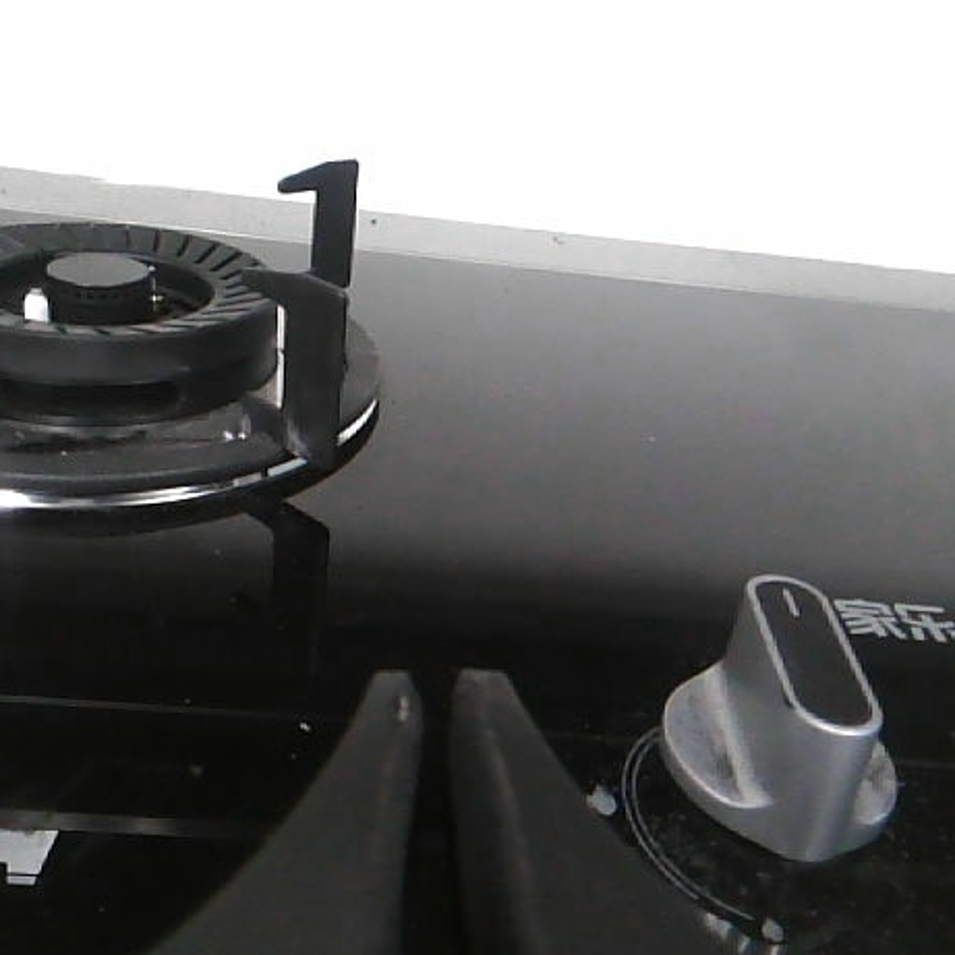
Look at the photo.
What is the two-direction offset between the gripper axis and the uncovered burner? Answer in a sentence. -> Translate 93 mm to the left and 6 mm up.
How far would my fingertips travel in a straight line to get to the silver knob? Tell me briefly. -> 80 mm in a straight line.
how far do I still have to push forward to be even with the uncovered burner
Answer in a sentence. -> That'd be 177 mm.
